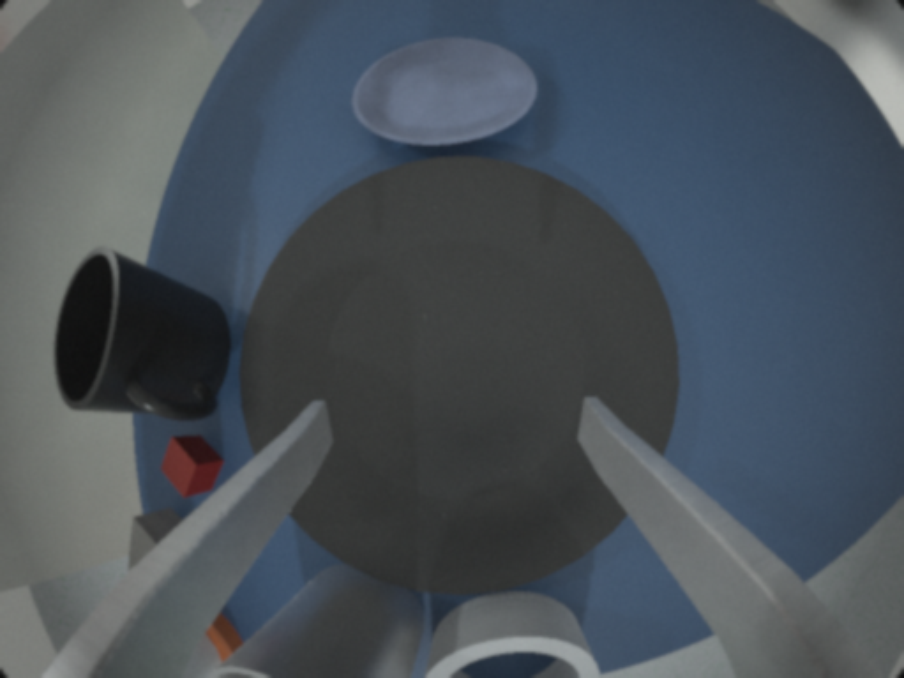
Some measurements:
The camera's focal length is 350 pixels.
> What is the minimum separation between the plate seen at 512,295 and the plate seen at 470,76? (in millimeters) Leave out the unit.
12
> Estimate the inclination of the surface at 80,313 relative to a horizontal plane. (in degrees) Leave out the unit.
90
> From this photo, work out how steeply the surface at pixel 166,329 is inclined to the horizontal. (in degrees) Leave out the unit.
90
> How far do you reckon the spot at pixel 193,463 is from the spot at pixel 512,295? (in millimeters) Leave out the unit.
225
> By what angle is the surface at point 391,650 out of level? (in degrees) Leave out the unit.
90
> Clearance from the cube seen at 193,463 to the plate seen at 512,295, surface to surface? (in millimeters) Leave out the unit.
42
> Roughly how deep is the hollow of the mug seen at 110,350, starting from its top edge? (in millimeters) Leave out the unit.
92
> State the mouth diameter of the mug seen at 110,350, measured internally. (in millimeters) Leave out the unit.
85
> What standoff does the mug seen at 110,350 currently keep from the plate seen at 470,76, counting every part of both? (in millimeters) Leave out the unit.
166
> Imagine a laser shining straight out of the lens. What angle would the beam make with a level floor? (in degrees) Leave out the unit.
79
